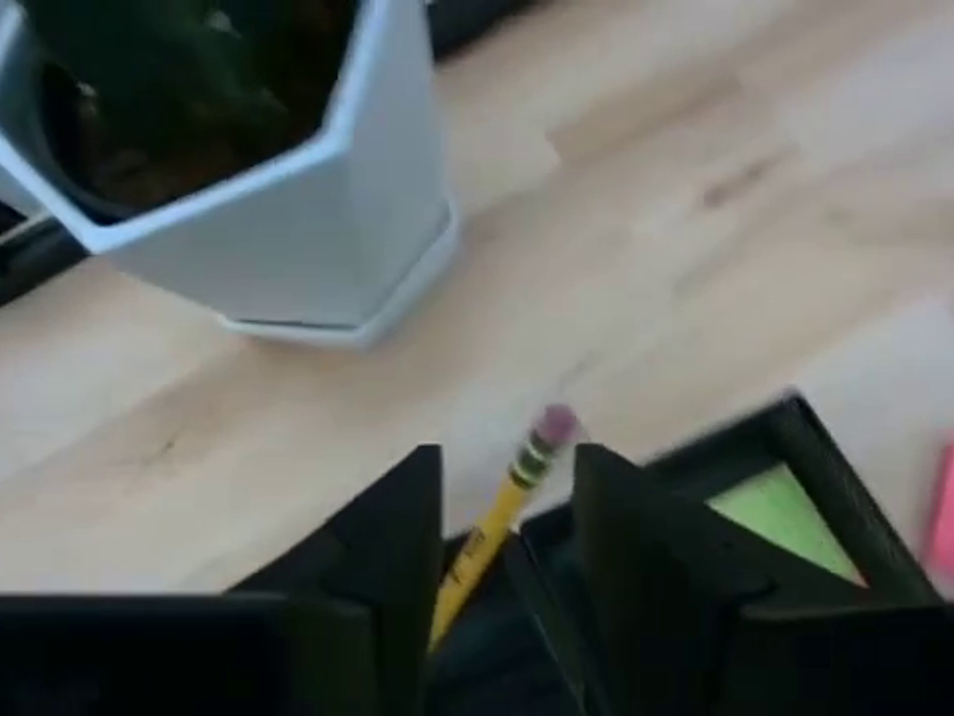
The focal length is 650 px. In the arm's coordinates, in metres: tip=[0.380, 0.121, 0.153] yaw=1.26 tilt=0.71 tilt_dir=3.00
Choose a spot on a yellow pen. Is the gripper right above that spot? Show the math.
Yellow pen: pixel (543, 444)
Spot straight below the gripper: (524, 505)
Gap right in the image ≈ 0.006 m
Gap up in the image ≈ 0.011 m
Image right, in the arm's axes = (cos(yaw), sin(yaw)) = (cos(1.26), sin(1.26)) = (0.306, 0.952)
Image up, in the arm's axes = (-sin(yaw), cos(yaw)) = (-0.952, 0.306)
Move = gap right · image right + gap up · image up = 0.006 · (0.306, 0.952) + 0.011 · (-0.952, 0.306) = (-0.009, 0.009) m
Goal = tip + move = (0.380, 0.121) + (-0.009, 0.009) = (0.371, 0.130) m
Distance to move = √((-0.009)² + 0.009²) = 0.013 m
Lined up (within 0.02 m)? 0.013 < 0.02, so yes
